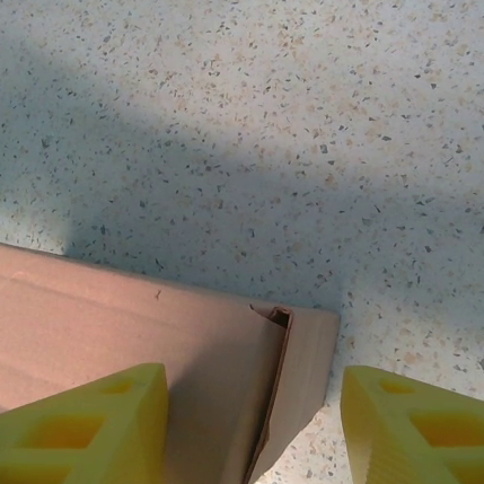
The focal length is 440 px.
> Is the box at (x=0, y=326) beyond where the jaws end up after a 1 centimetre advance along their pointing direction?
Yes.
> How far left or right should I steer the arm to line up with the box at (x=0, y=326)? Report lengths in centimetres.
Just about 6.9 centimetres left.
